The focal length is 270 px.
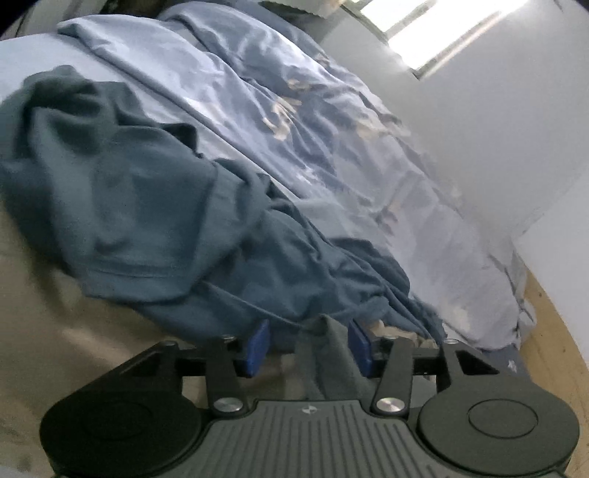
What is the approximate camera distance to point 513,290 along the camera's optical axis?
3.560 feet

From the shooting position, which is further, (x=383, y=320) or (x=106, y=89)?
(x=383, y=320)

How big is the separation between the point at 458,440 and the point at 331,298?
0.158 metres

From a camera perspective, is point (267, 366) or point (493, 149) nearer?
point (267, 366)

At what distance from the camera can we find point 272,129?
52.8cm

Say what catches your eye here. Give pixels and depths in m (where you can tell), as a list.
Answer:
- tan cloth (55,331)
- bed (331,120): 0.655 m

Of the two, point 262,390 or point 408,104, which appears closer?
point 262,390

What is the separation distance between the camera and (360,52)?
2.964 feet

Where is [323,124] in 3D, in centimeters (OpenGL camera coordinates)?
(4.0, 33.6, -63.8)

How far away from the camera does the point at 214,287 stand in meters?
0.147

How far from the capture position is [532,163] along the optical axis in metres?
1.084

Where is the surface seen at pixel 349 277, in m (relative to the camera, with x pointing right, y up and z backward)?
(0.037, -0.018, -0.242)

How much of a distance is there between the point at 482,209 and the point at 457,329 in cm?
89.0

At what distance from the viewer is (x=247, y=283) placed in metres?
0.169

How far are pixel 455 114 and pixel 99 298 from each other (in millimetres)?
1392

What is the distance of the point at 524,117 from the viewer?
3.123 ft

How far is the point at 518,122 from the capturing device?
97.6 cm

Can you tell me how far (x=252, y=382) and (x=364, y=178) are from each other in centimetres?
62.0
